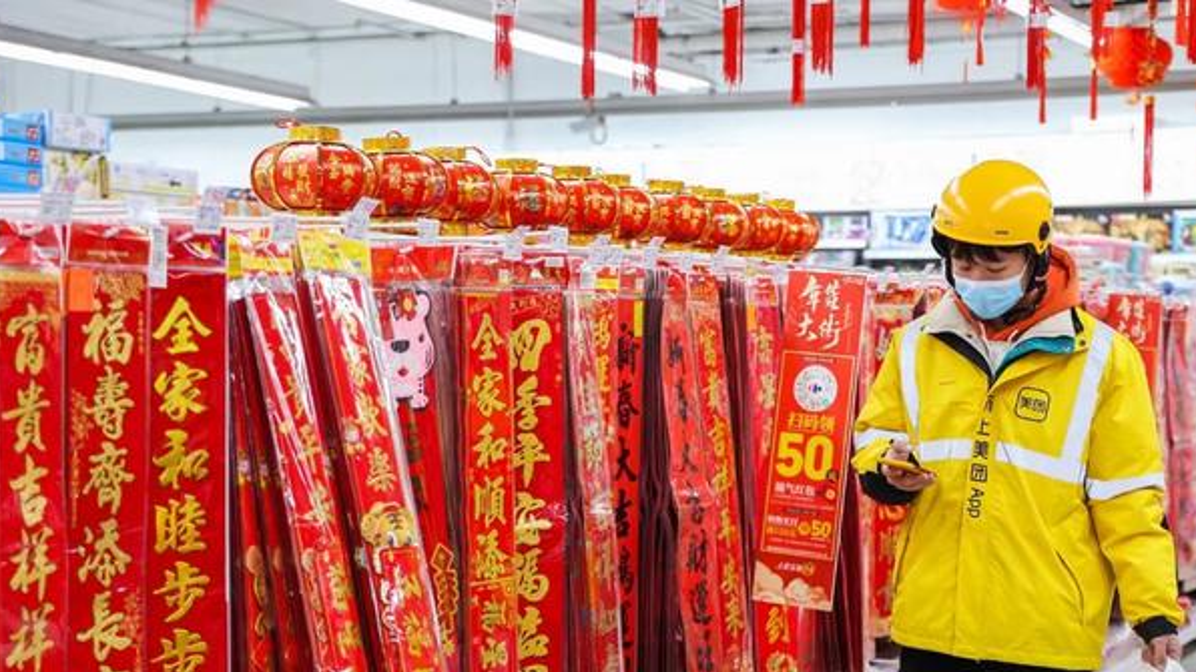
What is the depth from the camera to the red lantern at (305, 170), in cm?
393.8
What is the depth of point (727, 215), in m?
5.449
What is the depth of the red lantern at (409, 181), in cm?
418.8
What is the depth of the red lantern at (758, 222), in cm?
562.1
